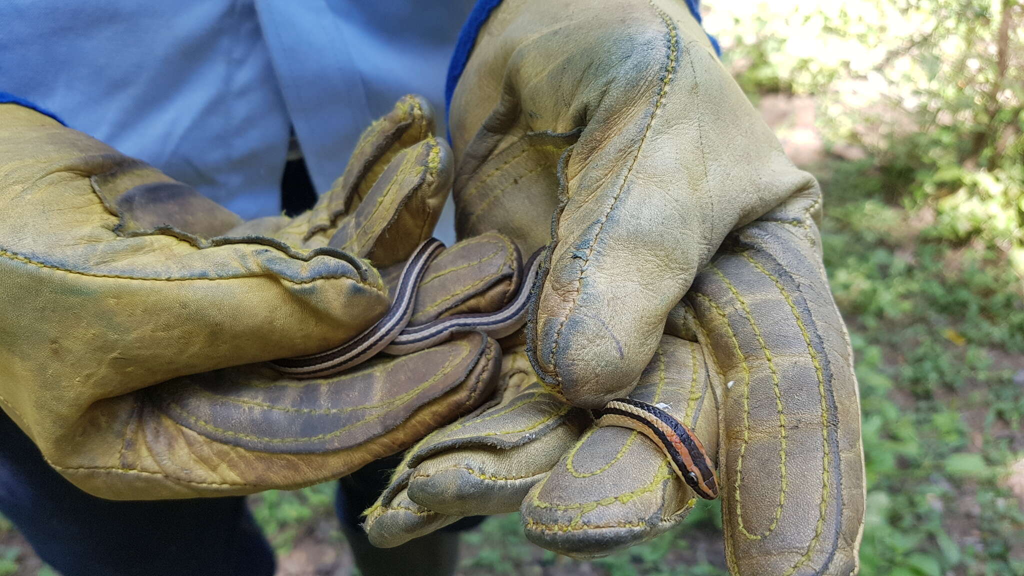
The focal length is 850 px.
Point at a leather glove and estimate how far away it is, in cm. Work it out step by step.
Location: (711, 385)
Edge pixels: (367, 529), (850, 369)
Apparent span = √((850 - 367)² + (529 - 369)²) = 509 px
Physical span ≈ 13.3 cm
Depth = focal length · physical span / apparent span = 850 · 13.3 / 509 = 22.2 cm
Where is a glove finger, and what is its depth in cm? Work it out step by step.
Location: (274, 422)
Edge pixels: (59, 465), (496, 379)
Apparent span = √((496 - 59)² + (465 - 379)²) = 445 px
Physical span ≈ 13.3 cm
Depth = focal length · physical span / apparent span = 850 · 13.3 / 445 = 25.4 cm
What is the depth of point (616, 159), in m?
0.233
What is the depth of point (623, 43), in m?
0.246
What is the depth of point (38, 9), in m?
0.289
